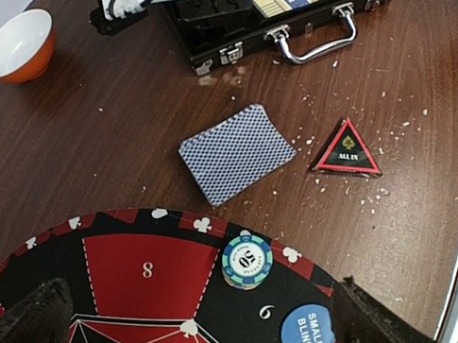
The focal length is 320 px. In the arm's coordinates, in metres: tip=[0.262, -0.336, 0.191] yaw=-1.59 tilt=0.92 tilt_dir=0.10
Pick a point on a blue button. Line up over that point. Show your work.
Blue button: pixel (306, 334)
Spot straight below the gripper: (235, 296)
Gap right in the image ≈ 0.060 m
Gap up in the image ≈ -0.037 m
Image right, in the arm's axes = (cos(yaw), sin(yaw)) = (cos(-1.59), sin(-1.59)) = (-0.019, -1.000)
Image up, in the arm's axes = (-sin(yaw), cos(yaw)) = (1.000, -0.019)
Move = gap right × image right + gap up × image up = 0.060 × (-0.019, -1.000) + (-0.037) × (1.000, -0.019) = (-0.038, -0.059) m
Target = tip + move = (0.262, -0.336) + (-0.038, -0.059) = (0.224, -0.395) m
Distance to move = √((-0.038)² + (-0.059)²) = 0.070 m
Lined up before moving (within 0.02 m)? 0.070 ≥ 0.02, so no
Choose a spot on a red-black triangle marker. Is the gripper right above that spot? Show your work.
Red-black triangle marker: pixel (348, 155)
Spot straight below the gripper: (235, 296)
Gap right in the image ≈ 0.113 m
Gap up in the image ≈ 0.118 m
Image right, in the arm's axes = (cos(yaw), sin(yaw)) = (cos(-1.59), sin(-1.59)) = (-0.019, -1.000)
Image up, in the arm's axes = (-sin(yaw), cos(yaw)) = (1.000, -0.019)
Move = gap right × image right + gap up × image up = 0.113 × (-0.019, -1.000) + 0.118 × (1.000, -0.019) = (0.116, -0.115) m
Target = tip + move = (0.262, -0.336) + (0.116, -0.115) = (0.378, -0.451) m
Distance to move = √(0.116² + (-0.115)²) = 0.163 m
Lined up (within 0.02 m)? 0.163 ≥ 0.02, so no
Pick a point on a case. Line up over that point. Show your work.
Case: pixel (218, 45)
Spot straight below the gripper: (235, 296)
Gap right in the image ≈ -0.004 m
Gap up in the image ≈ 0.240 m
Image right, in the arm's axes = (cos(yaw), sin(yaw)) = (cos(-1.59), sin(-1.59)) = (-0.019, -1.000)
Image up, in the arm's axes = (-sin(yaw), cos(yaw)) = (1.000, -0.019)
Move = gap right × image right + gap up × image up = -0.004 × (-0.019, -1.000) + 0.240 × (1.000, -0.019) = (0.240, -0.001) m
Target = tip + move = (0.262, -0.336) + (0.240, -0.001) = (0.502, -0.337) m
Distance to move = √(0.240² + (-0.001)²) = 0.240 m
Lined up before moving (within 0.02 m)? 0.240 ≥ 0.02, so no
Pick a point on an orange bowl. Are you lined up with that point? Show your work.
Orange bowl: pixel (19, 53)
Spot straight below the gripper: (235, 296)
Gap right in the image ≈ -0.290 m
Gap up in the image ≈ 0.299 m
Image right, in the arm's axes = (cos(yaw), sin(yaw)) = (cos(-1.59), sin(-1.59)) = (-0.019, -1.000)
Image up, in the arm's axes = (-sin(yaw), cos(yaw)) = (1.000, -0.019)
Move = gap right × image right + gap up × image up = -0.290 × (-0.019, -1.000) + 0.299 × (1.000, -0.019) = (0.305, 0.284) m
Target = tip + move = (0.262, -0.336) + (0.305, 0.284) = (0.567, -0.052) m
Distance to move = √(0.305² + 0.284²) = 0.417 m
Lined up (within 0.02 m)? 0.417 ≥ 0.02, so no
